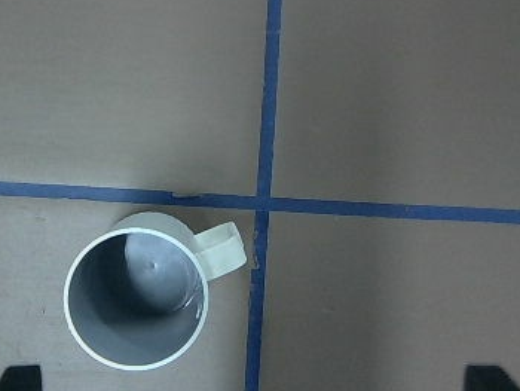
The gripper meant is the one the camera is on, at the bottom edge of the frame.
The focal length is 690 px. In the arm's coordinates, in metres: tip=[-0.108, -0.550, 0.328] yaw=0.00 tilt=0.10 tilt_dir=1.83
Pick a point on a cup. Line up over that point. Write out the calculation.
Cup: pixel (135, 284)
Where the gripper would land: (224, 211)
Gap right in the picture ≈ -0.064 m
Gap up in the picture ≈ -0.052 m
Picture right, in the arm's axes = (cos(yaw), sin(yaw)) = (cos(0.00), sin(0.00)) = (1.000, 0.000)
Picture up, in the arm's axes = (-sin(yaw), cos(yaw)) = (0.000, 1.000)
Move = gap right × picture right + gap up × picture up = -0.064 × (1.000, 0.000) + (-0.052) × (0.000, 1.000) = (-0.064, -0.052) m
Target = tip + move = (-0.108, -0.550) + (-0.064, -0.052) = (-0.172, -0.602) m
Distance to move = √((-0.064)² + (-0.052)²) = 0.082 m
Lined up before moving (within 0.02 m)? 0.082 ≥ 0.02, so no
